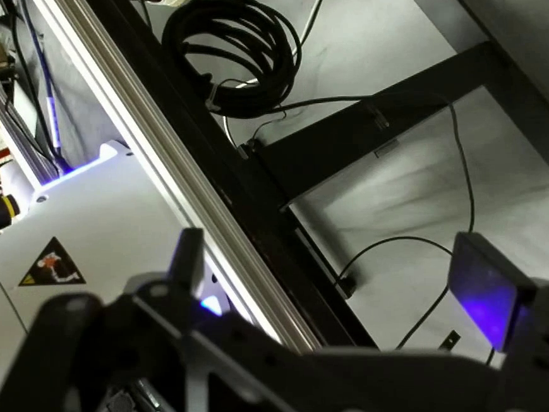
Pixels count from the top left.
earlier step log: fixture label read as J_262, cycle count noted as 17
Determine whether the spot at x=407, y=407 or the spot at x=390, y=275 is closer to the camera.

the spot at x=407, y=407

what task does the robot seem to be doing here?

it's not clear from this view, since the gripper doesn't seem to be working on any object.

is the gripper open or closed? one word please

open

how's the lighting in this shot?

it's uneven, with dark shadowy areas, bright highlights and some blue-violet glow.

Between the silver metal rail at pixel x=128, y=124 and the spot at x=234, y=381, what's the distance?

28.1 cm

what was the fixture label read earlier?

the fixture label was read as J_262.

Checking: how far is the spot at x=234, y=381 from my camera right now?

8.4 cm

